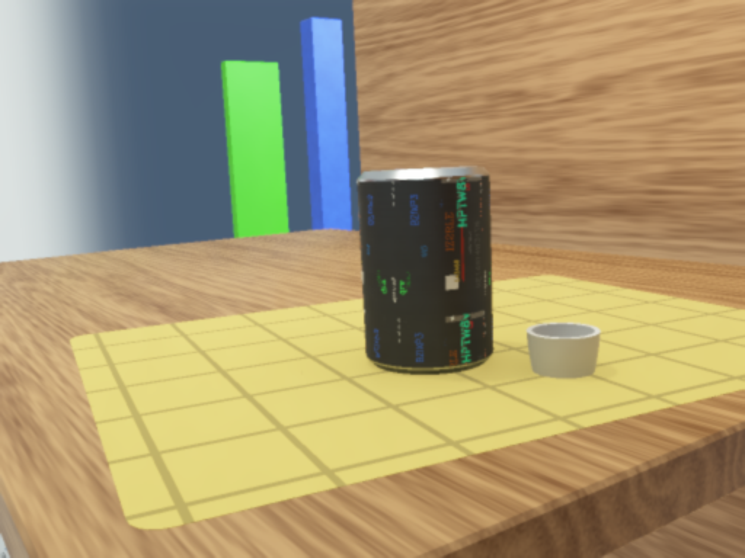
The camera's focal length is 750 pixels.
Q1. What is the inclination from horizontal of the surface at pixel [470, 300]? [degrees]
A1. 90

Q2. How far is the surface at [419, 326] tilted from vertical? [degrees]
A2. 0

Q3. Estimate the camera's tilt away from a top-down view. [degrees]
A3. 81

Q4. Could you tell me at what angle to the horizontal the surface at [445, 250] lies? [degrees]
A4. 90

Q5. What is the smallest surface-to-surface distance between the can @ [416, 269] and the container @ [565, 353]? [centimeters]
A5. 2.1

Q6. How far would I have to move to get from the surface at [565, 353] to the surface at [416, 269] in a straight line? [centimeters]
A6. 8.7

